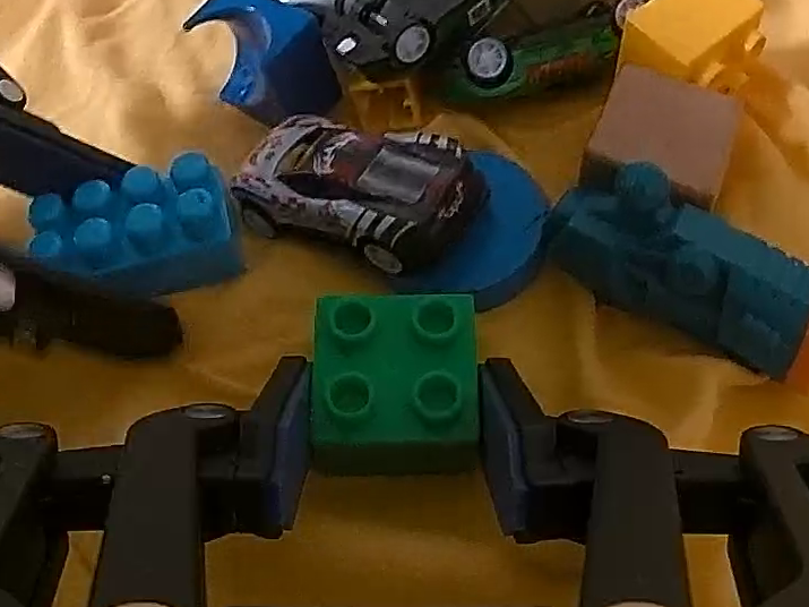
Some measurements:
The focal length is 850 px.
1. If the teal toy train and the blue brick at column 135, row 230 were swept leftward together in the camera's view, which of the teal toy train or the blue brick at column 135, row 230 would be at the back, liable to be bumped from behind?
the teal toy train
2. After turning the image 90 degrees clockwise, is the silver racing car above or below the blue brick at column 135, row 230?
below
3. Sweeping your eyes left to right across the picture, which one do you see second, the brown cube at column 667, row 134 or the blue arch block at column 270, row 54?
the brown cube
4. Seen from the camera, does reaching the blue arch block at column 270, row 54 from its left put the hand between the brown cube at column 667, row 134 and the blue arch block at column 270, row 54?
no
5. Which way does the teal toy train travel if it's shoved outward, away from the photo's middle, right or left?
right
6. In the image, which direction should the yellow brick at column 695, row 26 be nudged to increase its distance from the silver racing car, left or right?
right
